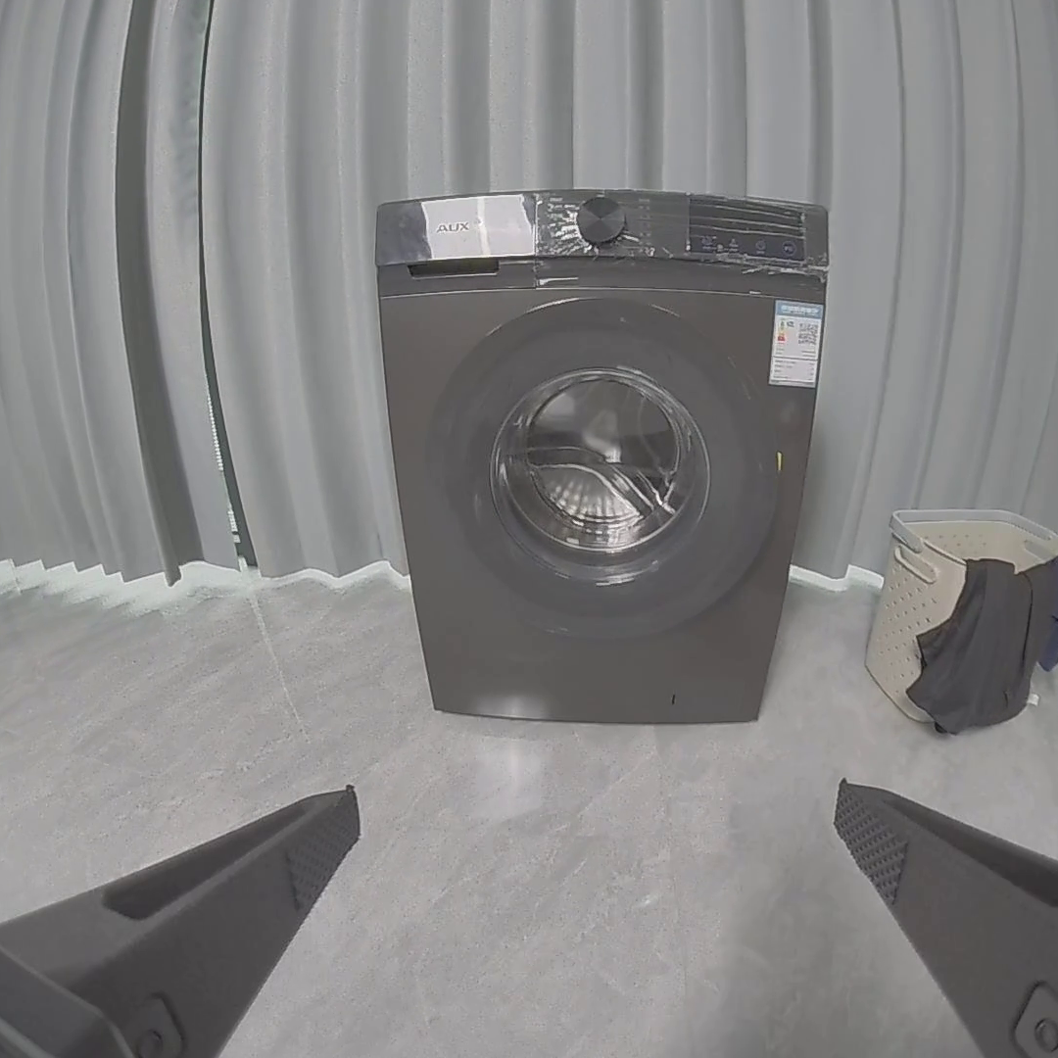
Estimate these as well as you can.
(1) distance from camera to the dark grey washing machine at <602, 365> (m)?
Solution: 0.612
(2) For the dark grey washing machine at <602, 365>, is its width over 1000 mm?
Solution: no
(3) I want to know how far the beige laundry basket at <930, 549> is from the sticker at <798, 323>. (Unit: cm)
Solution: 47.1
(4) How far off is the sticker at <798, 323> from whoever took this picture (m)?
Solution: 0.594
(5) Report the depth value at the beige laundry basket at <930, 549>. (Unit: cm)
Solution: 77.8
